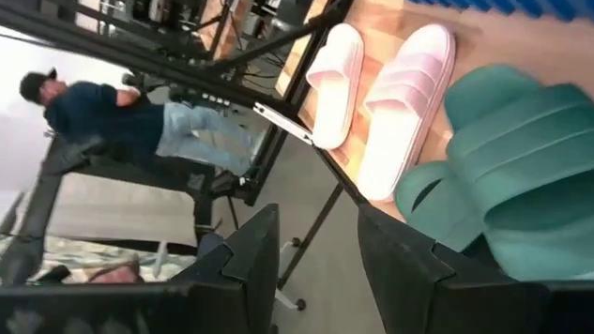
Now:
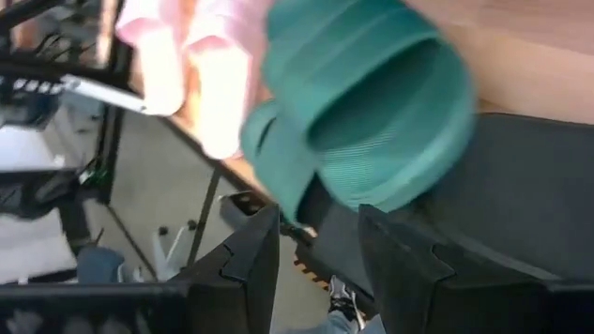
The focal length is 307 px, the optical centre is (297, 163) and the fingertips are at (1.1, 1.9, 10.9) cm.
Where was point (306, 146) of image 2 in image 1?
[480, 219]
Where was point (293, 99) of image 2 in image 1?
[481, 179]
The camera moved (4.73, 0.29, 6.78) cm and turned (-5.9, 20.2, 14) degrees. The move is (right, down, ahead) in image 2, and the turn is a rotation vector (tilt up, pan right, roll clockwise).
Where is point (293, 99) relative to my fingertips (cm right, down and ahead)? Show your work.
In image 1: (481, 179)
Lens distortion: small
Without the rotation = (481, 179) rotated by (5.9, -20.2, -14) degrees = (352, 120)
Disparity in x = 352 − 293 = 59 px
Pixels from centre = 352 − 297 = 55 px
Depth = (focal length × move right − pixels from centre × move ahead) / disparity = (307 × 4.73 − 55 × 6.78) / 59 = (1452.11 − 372.9) / 59 = 1079.21 / 59 = 18.3 cm
Right of the camera = (x − centre x) × depth / focal length = (293 − 297) × 18.3 / 307 = -0.2 cm
Down from the camera = (y − centre y) × depth / focal length = (99 − 163) × 18.3 / 307 = -3.8 cm
From the fingertips = (right, down, depth) − fingertips = (-0.2, -3.8, 18.3) − (1.1, 1.9, 10.9) = (-1.3, -5.7, 7.4) cm
Between the fingers? no
